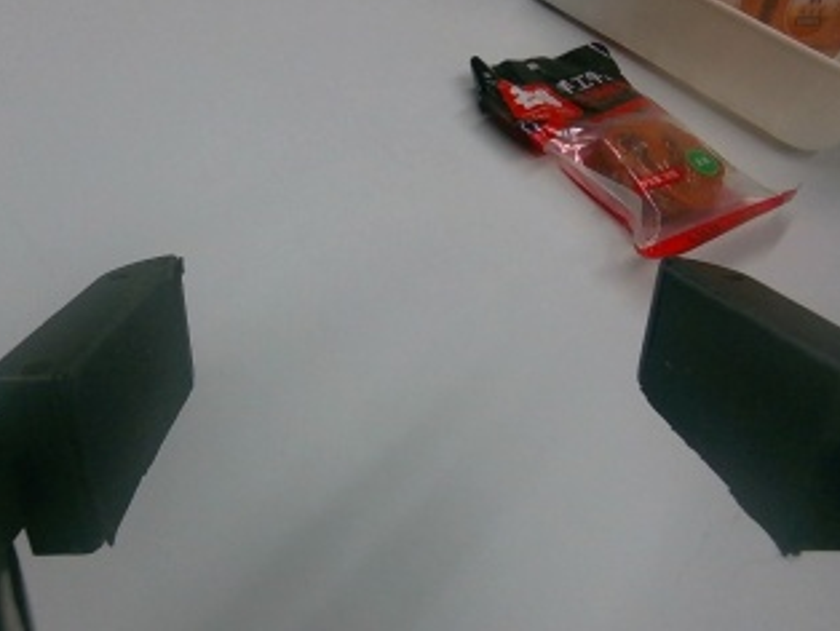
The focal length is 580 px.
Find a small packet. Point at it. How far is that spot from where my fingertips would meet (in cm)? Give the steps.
Where the fingertips would meet: pixel (405, 285), depth ≈ 10.8 cm
Small packet: pixel (563, 100), depth ≈ 31.0 cm
Forward = object depth − fingertip depth = 31.0 − 10.8 = 20.2 cm
Right of the fingertips ≈ 9.3 cm
Down from the fingertips ≈ -10.8 cm
Straight-line distance = √(forward² + right² + down²) = √(20.2² + 9.3² + (-10.8)²) = 24.7 cm
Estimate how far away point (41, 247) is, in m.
0.21
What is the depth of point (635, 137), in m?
0.28
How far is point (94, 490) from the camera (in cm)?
7.0
